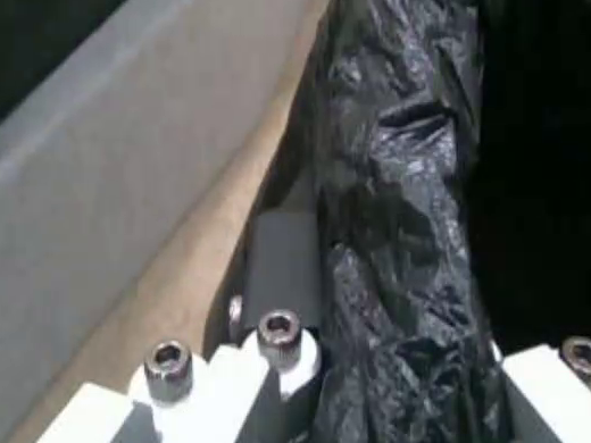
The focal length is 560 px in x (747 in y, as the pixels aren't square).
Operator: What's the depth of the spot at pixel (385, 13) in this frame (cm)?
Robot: 11.6 cm
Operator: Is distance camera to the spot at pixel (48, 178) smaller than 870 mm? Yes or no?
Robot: yes
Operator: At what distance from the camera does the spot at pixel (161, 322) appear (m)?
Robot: 0.498 m
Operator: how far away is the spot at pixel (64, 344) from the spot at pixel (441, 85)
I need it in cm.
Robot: 41.9 cm
